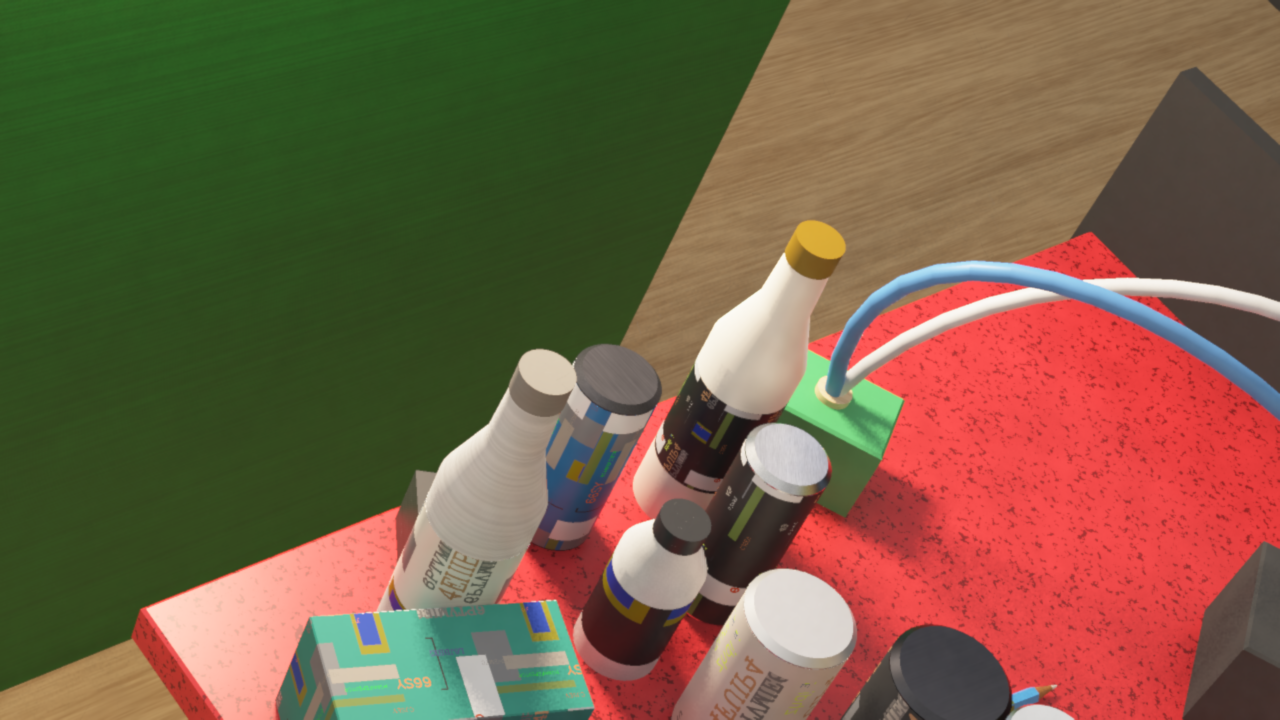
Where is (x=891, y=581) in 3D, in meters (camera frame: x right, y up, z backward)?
(0.159, -0.140, -1.468)

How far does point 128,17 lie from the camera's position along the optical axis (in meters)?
1.460

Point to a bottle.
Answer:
(485, 498)

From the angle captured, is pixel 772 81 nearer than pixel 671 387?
No

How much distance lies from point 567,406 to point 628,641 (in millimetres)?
137

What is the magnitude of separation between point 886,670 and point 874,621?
0.164 m

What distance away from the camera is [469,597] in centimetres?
123.5

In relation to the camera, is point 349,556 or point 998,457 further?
point 998,457

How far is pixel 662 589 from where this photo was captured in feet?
4.208

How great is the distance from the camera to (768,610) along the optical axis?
1.247 metres

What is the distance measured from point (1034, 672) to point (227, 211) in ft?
2.186

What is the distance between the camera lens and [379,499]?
2202mm

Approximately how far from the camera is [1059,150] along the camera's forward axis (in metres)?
3.120

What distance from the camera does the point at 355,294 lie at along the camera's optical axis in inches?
74.45

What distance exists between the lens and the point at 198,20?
150.5cm

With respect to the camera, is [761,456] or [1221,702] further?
[1221,702]

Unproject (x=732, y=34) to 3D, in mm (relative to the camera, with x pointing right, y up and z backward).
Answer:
(78, 276, -1970)
